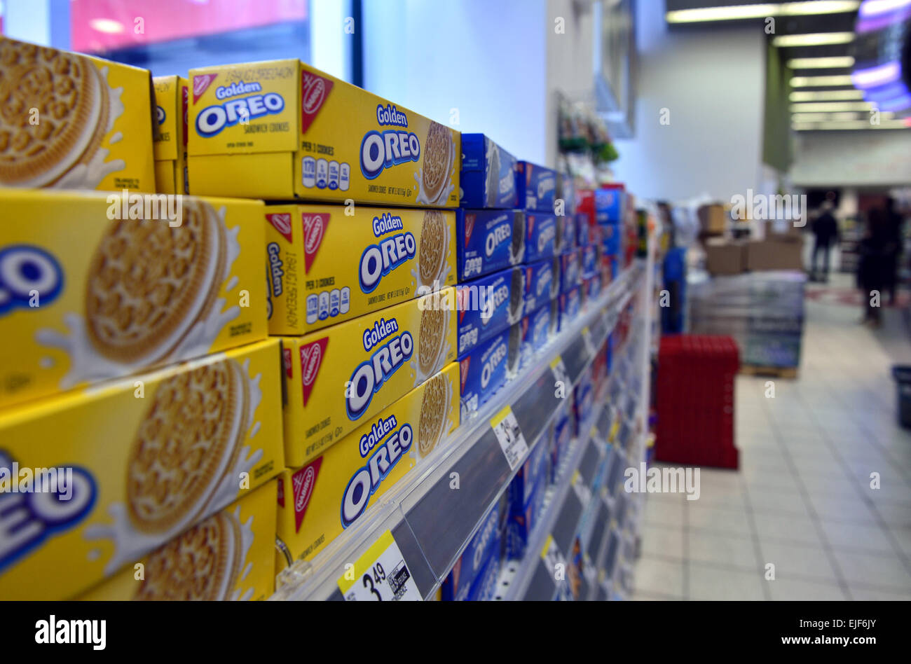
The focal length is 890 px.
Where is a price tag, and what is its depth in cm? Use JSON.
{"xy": [380, 575], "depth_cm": 47.8}
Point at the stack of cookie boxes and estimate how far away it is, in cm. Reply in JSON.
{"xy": [340, 275], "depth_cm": 48.8}
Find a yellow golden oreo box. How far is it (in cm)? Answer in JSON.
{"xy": [314, 139], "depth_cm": 45.7}
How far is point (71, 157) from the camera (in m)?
0.42
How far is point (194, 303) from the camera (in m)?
0.40
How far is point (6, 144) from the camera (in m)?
0.38
